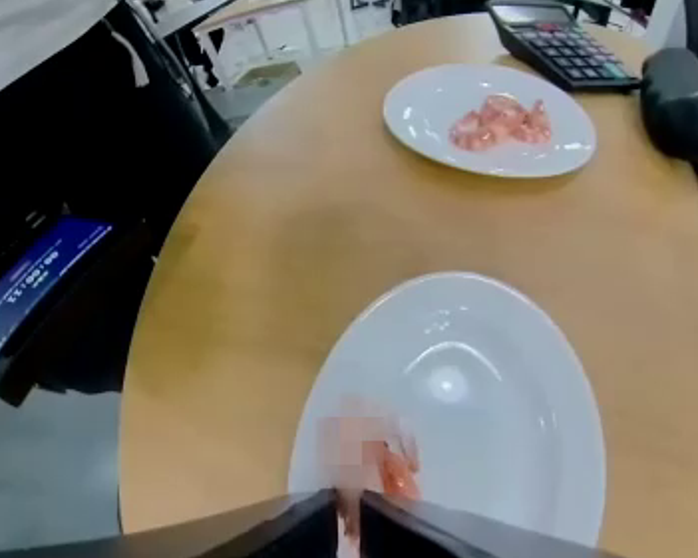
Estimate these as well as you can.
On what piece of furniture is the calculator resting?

On the wooden table.

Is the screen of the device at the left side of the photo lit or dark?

The screen of the device is lit.

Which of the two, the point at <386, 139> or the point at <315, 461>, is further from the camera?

The point at <386, 139>.

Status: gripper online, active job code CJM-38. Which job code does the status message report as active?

The active job code is CJM-38.

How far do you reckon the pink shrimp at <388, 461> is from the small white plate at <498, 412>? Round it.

5cm.

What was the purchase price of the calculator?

The photo cannot show this.

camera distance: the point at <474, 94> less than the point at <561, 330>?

No.

